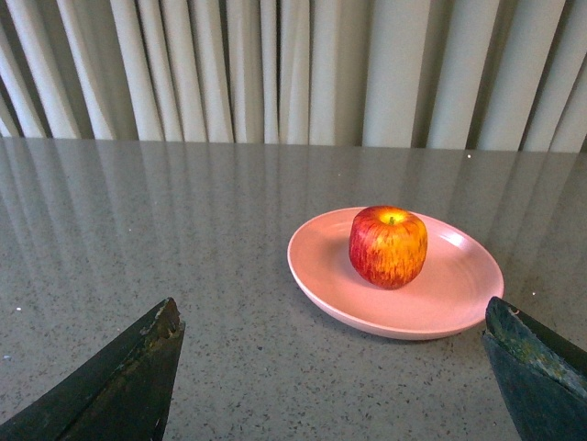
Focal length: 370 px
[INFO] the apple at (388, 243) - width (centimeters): 7
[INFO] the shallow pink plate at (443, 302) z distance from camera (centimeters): 32
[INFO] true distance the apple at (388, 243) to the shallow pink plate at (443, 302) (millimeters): 78
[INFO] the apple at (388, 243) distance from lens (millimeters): 305
